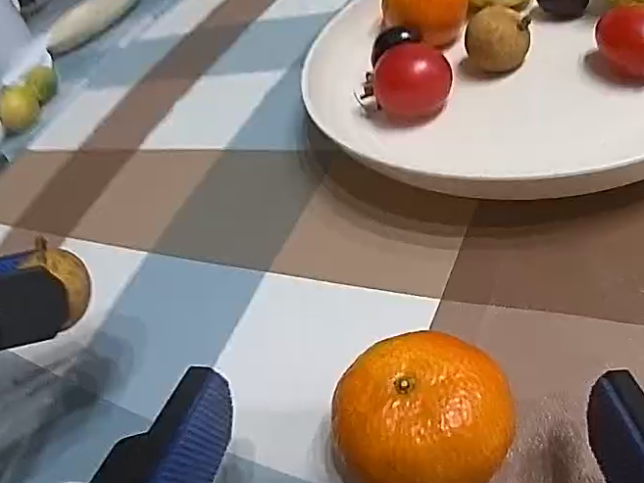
Is a leftward sweep from the image centre the one that risks meeting the plate at column 551, row 129?
No
Which half of the photo would you search to find the part of the plate at column 551, row 129, left or right?
Right
If a photographer sorted just the orange at column 420, row 411 and the red tomato at column 409, row 80 into near and far layers, would the red tomato at column 409, row 80 go in the background or the foreground?
The background
If the orange at column 420, row 411 were nudged toward the picture's centre line, which way would it travel, right or left?
Left
Were both items moved onto the same ray from the camera without changing their distances, which would be the occluder, the orange at column 420, row 411 or the red tomato at column 409, row 80?
The orange
